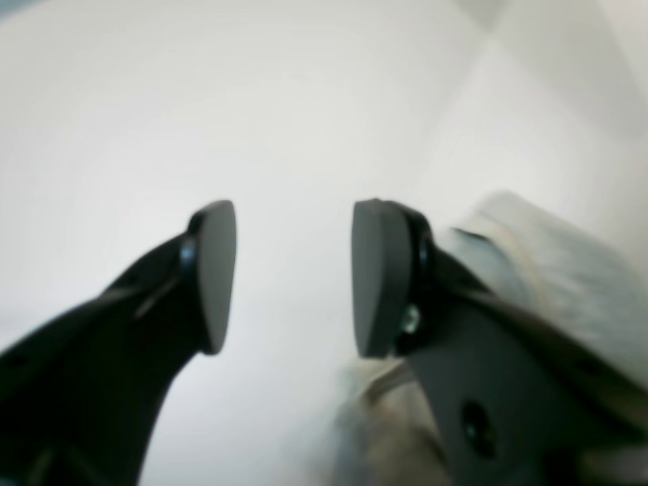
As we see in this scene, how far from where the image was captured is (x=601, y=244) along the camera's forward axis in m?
0.259

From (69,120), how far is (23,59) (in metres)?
0.072

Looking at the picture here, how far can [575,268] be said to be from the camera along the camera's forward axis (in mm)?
252

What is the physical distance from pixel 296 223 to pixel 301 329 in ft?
0.234

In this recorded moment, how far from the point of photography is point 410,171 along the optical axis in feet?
0.880

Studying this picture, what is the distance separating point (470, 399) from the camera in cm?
7.6

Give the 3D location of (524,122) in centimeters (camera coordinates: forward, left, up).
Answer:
(28.1, -14.7, 8.9)

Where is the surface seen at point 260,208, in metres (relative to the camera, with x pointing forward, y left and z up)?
(0.256, 0.045, 0.024)

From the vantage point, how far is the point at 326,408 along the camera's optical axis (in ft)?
0.744

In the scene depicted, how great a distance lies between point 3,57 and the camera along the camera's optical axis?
0.902 feet

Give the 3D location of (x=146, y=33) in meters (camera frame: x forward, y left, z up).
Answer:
(0.286, 0.143, 0.169)

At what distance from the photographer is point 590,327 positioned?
237 millimetres

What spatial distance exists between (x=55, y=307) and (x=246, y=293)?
12.8 centimetres

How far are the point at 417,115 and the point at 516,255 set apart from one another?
121 mm

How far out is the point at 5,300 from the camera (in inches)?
9.09

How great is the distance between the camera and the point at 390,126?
10.88 inches

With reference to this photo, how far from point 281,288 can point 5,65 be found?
28.6 centimetres

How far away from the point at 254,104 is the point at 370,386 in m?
0.216
